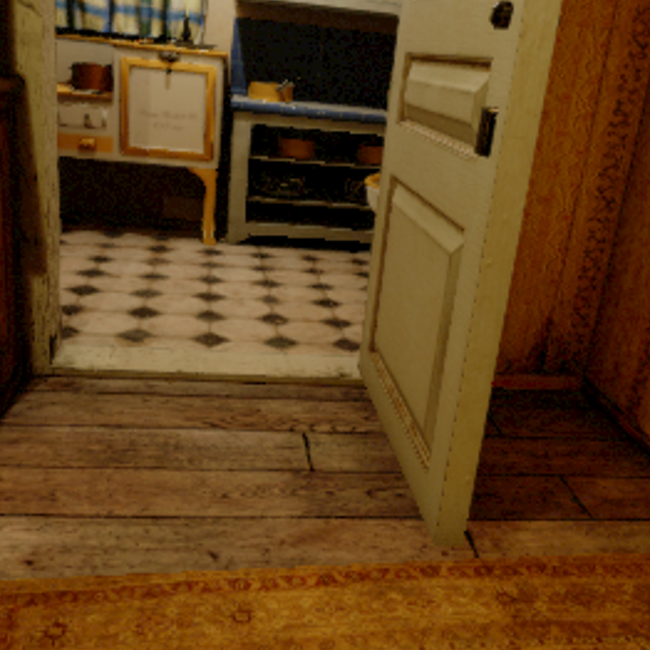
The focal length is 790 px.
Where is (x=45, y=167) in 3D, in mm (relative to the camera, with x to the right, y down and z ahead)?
(-861, -484, 2488)

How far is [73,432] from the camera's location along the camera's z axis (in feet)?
7.62

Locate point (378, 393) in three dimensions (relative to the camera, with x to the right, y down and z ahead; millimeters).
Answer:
(176, 225, 2576)

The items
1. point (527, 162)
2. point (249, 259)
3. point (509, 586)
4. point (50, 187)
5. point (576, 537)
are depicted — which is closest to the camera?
point (527, 162)

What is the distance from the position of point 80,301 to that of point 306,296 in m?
1.04

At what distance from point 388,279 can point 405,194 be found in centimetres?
27

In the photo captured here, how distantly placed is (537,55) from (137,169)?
391 centimetres

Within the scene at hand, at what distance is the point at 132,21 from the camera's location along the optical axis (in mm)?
4744

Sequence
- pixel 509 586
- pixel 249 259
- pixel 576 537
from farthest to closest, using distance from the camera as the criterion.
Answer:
1. pixel 249 259
2. pixel 576 537
3. pixel 509 586

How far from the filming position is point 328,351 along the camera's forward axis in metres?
3.17

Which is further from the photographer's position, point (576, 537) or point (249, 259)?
point (249, 259)

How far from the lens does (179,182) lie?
515 cm

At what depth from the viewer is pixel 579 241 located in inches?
111

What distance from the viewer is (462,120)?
185 cm

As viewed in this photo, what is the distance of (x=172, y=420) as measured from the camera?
246cm

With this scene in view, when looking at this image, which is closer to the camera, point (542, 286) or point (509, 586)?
point (509, 586)

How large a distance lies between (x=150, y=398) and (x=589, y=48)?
1830 millimetres

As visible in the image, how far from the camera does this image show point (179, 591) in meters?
1.67

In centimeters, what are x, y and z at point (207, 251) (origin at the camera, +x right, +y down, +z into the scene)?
(-66, -40, 448)

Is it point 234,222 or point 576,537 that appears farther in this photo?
point 234,222

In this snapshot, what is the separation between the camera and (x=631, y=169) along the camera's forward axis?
108 inches

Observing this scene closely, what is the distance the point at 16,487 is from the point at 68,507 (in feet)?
0.55

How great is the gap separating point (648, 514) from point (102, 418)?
63.6 inches
